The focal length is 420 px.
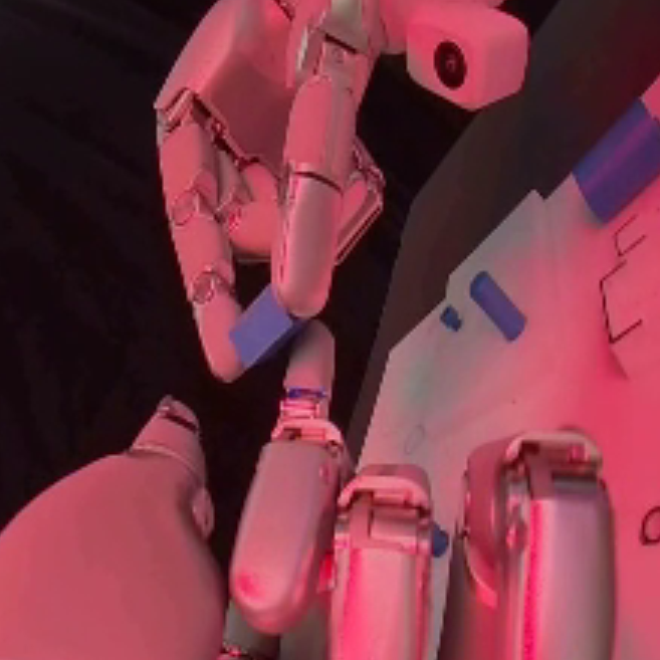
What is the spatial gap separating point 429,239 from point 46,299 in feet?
2.098

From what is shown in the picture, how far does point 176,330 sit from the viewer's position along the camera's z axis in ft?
2.358

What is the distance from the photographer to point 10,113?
2.491 feet

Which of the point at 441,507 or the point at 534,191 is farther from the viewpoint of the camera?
the point at 534,191

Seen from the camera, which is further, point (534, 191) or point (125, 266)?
point (125, 266)

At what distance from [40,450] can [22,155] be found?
0.568m

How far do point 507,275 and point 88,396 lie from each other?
0.614 metres

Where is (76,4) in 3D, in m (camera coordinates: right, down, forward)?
(-0.720, -0.889, 1.026)

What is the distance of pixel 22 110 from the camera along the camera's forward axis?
2.547ft

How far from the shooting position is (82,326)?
63.7cm

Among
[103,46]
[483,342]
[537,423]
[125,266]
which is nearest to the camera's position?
[537,423]

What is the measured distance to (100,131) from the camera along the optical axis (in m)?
0.836

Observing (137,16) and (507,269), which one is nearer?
(507,269)

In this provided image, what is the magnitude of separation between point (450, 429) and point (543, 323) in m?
0.086

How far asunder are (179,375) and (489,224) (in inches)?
20.80

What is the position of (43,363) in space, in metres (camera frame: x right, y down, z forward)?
(-0.478, 0.030, 0.580)

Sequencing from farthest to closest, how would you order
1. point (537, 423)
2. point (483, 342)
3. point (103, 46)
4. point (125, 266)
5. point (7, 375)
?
point (103, 46) > point (125, 266) > point (7, 375) > point (483, 342) > point (537, 423)

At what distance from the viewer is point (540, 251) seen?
0.290 meters

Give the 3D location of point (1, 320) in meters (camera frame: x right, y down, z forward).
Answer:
(-0.568, -0.037, 0.570)

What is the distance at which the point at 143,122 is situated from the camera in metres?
0.898

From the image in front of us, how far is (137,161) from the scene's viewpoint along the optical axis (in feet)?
2.754

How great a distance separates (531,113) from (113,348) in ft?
2.225

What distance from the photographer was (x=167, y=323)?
2.347ft
